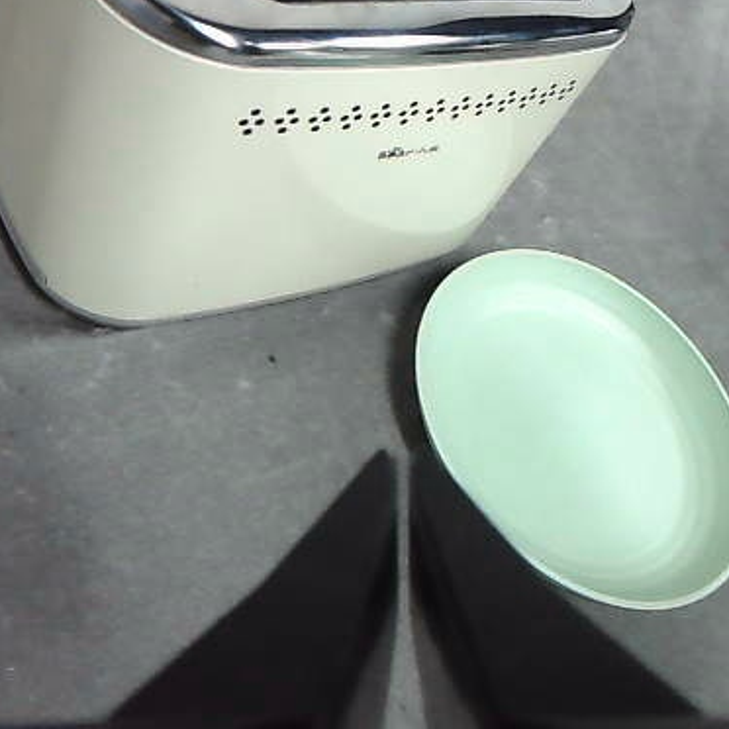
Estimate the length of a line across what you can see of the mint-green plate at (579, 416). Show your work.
Physical span ≈ 20.1 cm
Opposite edges: (453, 273), (722, 582)
Span in pixels = sqrt((722 - 453)^2 + (582 - 273)^2) = 410 px
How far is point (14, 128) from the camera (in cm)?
35.6
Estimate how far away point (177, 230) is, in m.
0.339
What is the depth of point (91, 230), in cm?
34.1
